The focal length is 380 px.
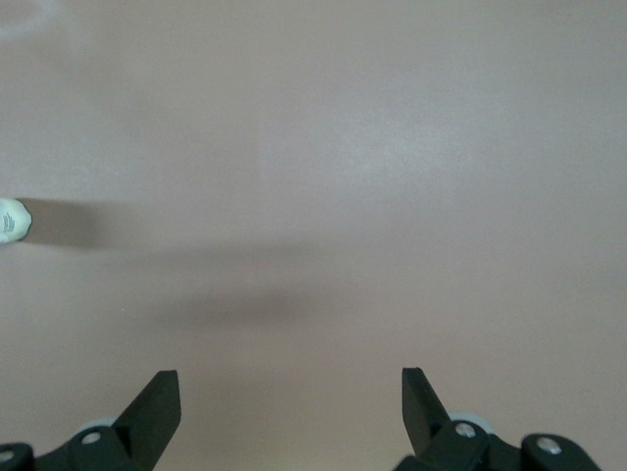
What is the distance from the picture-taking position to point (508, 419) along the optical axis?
64.0 centimetres

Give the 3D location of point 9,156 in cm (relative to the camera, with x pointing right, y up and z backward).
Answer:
(-50.0, 13.1, -61.3)

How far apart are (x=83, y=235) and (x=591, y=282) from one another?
834 mm

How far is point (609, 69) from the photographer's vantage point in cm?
56.4

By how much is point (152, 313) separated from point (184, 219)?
0.172 meters

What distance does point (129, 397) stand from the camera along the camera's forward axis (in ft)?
2.160

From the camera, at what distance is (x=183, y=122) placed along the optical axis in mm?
597

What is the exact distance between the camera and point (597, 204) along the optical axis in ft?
1.934

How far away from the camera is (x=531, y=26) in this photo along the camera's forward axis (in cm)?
56.1

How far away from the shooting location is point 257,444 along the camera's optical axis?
66.2 cm

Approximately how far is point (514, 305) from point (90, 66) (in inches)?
30.64

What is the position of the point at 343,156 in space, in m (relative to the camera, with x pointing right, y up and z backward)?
(0.043, 0.126, -0.595)

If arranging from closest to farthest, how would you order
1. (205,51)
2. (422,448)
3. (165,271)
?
1. (422,448)
2. (205,51)
3. (165,271)

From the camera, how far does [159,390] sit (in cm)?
13.8

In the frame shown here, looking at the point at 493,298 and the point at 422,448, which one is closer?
the point at 422,448

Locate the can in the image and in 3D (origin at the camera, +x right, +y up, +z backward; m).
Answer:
(9, 221), at (-0.476, 0.024, -0.583)

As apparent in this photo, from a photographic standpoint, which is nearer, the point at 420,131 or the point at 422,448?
the point at 422,448

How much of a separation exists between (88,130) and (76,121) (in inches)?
0.94
